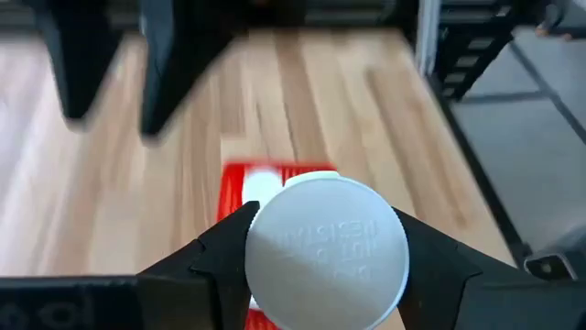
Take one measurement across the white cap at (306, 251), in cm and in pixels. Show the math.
True size: about 4.4 cm
Endpoints: (245, 251), (407, 251)
Apparent size = 407 - 245 = 162 px
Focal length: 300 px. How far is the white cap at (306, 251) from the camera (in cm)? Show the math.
Depth = focal length * true size / apparent size = 300 * 4.4 / 162 = 8.1 cm
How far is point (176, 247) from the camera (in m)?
0.302
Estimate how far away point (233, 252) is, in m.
0.072
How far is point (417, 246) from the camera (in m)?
0.078
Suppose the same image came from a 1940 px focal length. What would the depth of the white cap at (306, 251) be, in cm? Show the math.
Depth = focal length * true size / apparent size = 1940 * 4.4 / 162 = 52.7 cm
